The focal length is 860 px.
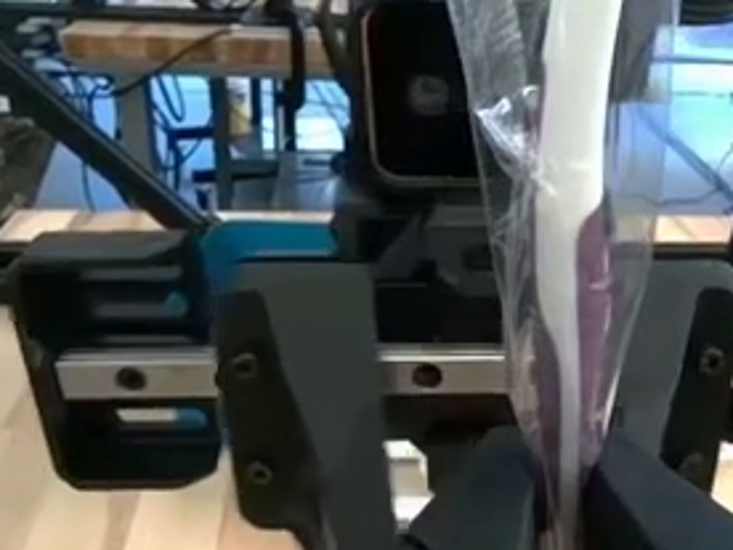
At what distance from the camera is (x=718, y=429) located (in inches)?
6.19

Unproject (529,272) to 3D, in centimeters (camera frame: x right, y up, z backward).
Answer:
(1.9, 0.0, -10.0)

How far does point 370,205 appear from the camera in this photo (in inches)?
7.42

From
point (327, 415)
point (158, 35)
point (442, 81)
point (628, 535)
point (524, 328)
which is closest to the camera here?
point (628, 535)

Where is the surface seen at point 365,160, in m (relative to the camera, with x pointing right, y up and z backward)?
(0.000, 0.024, -0.191)

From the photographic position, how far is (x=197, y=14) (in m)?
1.672

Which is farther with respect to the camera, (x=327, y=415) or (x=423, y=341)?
(x=423, y=341)

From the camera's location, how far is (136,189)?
24.96 inches

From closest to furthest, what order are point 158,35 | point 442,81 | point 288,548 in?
point 442,81, point 288,548, point 158,35

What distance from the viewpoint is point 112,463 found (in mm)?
199

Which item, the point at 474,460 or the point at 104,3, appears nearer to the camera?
the point at 474,460

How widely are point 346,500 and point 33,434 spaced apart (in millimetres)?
430

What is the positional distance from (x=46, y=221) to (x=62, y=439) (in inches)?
25.10

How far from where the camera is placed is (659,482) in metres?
0.084

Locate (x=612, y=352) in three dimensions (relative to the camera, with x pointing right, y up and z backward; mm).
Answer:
(30, -9, -102)

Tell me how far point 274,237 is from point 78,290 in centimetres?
45.3

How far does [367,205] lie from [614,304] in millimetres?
94

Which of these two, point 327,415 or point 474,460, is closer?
point 474,460

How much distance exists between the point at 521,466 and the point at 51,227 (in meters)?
0.749

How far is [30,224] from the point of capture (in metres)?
0.777

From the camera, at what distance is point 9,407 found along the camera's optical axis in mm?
543

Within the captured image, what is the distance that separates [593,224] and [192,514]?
0.393 metres

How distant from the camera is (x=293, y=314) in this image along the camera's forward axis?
15.4 centimetres
